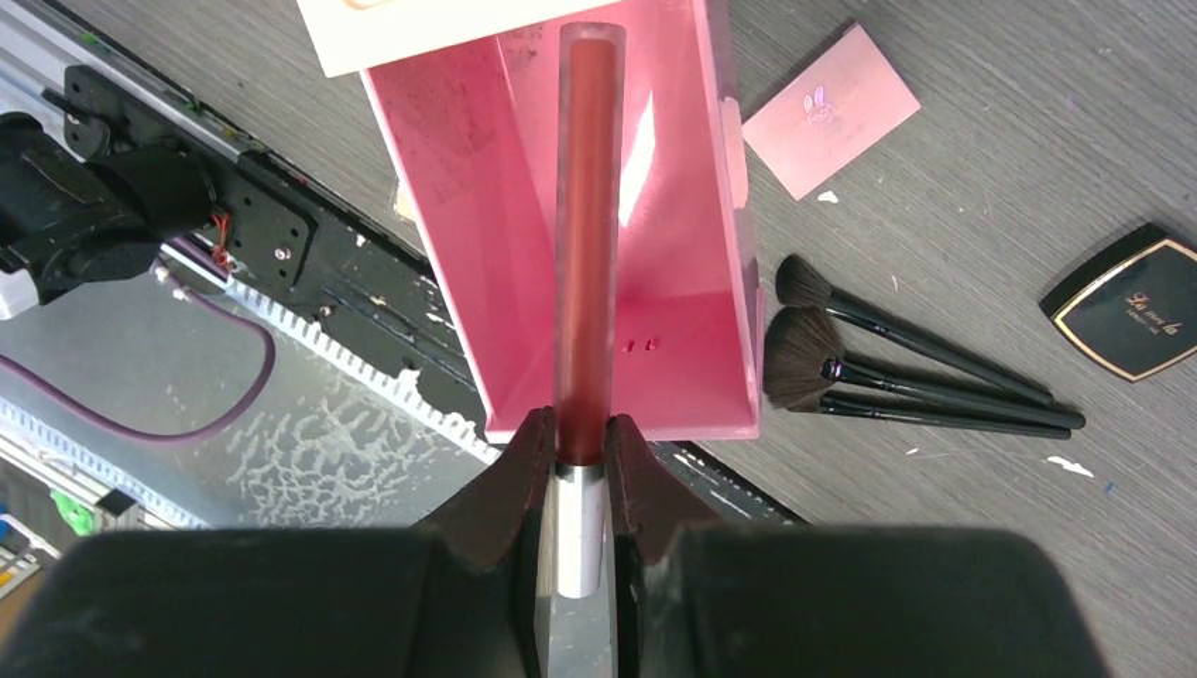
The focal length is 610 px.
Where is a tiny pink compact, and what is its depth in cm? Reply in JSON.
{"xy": [832, 112], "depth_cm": 31.0}
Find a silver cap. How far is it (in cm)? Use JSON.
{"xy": [579, 534], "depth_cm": 13.4}
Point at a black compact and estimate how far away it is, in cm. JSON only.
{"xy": [1134, 302], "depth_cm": 30.7}
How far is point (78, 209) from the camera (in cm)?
33.2
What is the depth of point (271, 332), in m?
0.51
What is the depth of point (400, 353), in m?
0.48
